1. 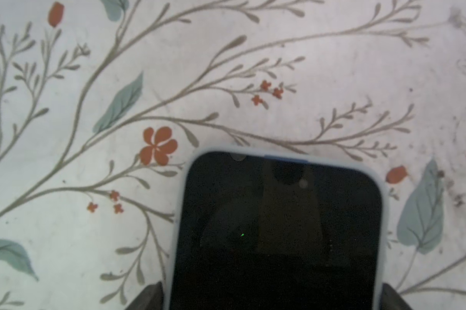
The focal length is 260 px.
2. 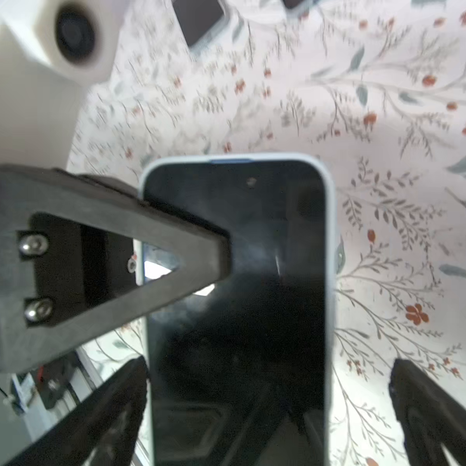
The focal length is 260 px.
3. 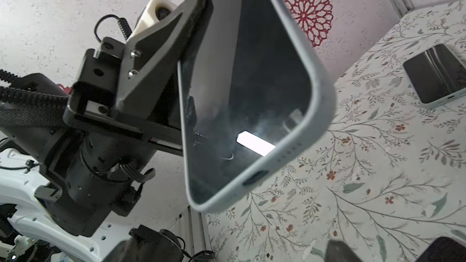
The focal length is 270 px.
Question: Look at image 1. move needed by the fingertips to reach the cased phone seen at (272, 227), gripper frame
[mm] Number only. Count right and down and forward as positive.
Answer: (3, -21, 13)

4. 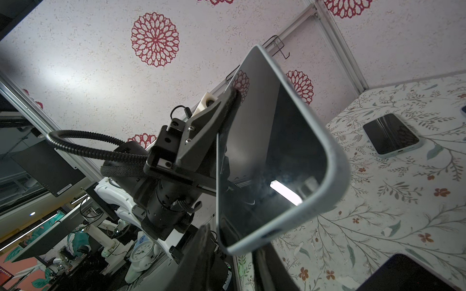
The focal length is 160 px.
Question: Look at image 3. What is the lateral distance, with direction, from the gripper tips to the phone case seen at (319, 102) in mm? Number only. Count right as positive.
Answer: 25

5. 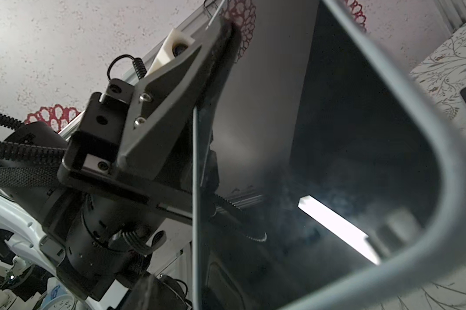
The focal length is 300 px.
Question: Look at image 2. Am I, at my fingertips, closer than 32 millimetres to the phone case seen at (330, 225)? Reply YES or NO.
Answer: NO

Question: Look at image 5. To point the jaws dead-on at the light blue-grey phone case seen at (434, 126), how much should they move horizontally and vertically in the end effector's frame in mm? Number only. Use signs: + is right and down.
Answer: (35, -68)

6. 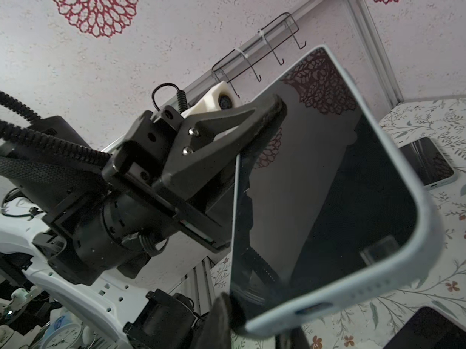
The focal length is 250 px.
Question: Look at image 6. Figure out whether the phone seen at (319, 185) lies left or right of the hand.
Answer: right

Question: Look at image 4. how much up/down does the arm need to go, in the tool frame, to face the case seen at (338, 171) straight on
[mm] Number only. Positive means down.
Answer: -59

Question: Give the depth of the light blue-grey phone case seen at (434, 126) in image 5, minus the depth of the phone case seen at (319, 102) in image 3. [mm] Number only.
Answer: -32

